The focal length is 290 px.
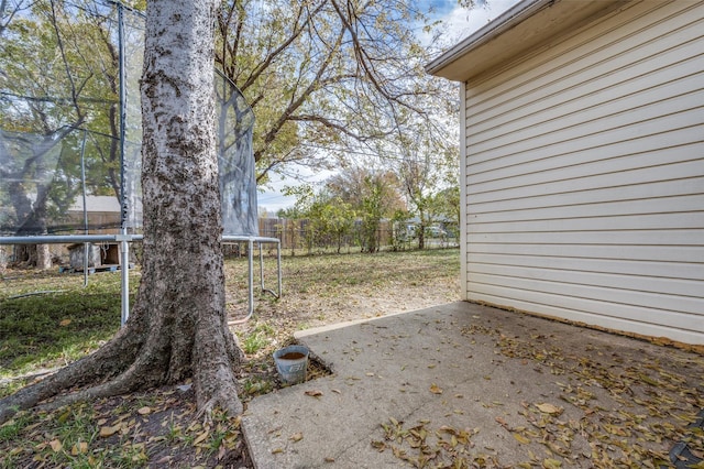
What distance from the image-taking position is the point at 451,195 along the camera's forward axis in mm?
11992

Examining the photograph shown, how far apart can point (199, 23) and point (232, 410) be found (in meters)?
2.24

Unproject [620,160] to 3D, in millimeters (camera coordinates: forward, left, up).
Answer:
(2449, -2236, 617)

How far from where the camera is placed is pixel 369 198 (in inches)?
422

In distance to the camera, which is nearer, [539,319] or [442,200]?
[539,319]

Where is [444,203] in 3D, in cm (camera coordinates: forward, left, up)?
(1188, -375, 126)

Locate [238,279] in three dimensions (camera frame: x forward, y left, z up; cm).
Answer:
(557, 215, -84)

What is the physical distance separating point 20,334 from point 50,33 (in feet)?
8.84

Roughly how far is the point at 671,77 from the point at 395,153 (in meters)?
4.52

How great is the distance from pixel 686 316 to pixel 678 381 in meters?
0.78

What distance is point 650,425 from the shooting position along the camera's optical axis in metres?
1.31

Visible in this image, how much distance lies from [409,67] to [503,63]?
5.83 ft

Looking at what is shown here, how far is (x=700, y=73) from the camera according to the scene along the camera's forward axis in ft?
6.82

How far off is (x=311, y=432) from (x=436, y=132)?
15.7 ft

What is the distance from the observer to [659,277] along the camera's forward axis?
7.45ft

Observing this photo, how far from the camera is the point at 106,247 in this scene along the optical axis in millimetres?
6867

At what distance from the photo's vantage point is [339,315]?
323 centimetres

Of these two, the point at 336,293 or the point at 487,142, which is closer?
the point at 487,142

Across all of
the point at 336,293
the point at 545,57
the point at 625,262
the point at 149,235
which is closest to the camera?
the point at 149,235

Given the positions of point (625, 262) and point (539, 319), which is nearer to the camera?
point (625, 262)

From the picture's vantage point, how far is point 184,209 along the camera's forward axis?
5.74 feet

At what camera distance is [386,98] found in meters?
4.54

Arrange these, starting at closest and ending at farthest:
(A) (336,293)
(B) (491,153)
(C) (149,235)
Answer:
(C) (149,235), (B) (491,153), (A) (336,293)
